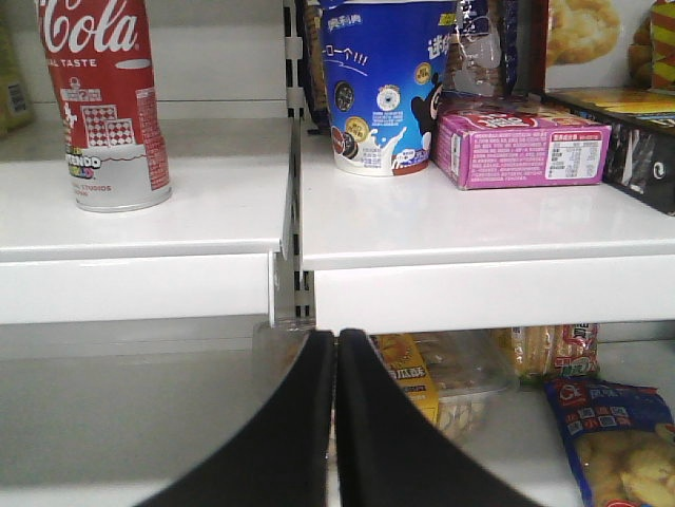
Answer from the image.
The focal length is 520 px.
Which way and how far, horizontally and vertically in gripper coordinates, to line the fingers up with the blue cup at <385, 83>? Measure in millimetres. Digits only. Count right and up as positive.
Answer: [30, 45]
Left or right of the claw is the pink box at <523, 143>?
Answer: right
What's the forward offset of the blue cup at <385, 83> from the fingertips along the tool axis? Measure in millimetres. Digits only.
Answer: 227
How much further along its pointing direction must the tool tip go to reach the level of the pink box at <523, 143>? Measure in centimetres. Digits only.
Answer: 19.6
